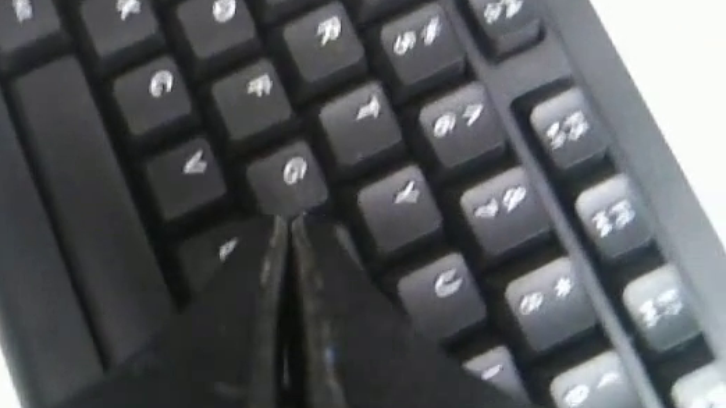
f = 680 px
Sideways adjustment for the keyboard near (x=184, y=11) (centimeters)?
left 2.2
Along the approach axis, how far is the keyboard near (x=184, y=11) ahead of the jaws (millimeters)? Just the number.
46
